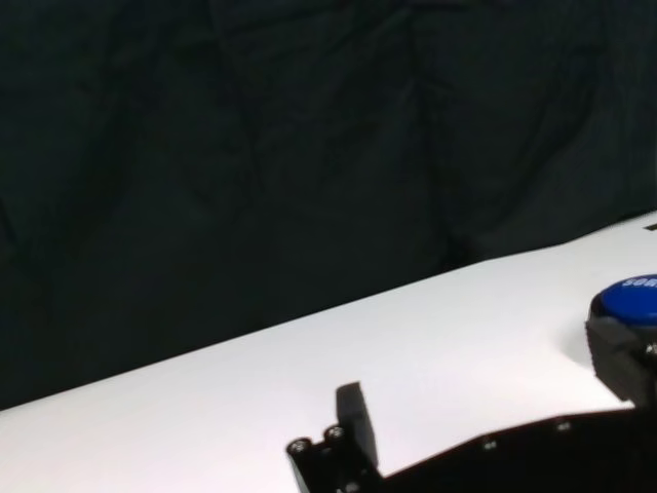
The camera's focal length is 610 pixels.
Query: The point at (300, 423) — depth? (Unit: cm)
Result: I'd estimate 41.1cm.
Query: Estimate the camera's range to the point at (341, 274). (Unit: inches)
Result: About 23.4in.
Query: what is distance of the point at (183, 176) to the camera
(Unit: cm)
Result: It's about 52.2cm away.
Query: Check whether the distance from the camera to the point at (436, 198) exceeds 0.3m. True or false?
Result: true
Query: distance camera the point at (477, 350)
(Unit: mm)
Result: Depth: 448mm.
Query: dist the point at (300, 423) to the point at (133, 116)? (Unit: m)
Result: Roughly 0.278m.
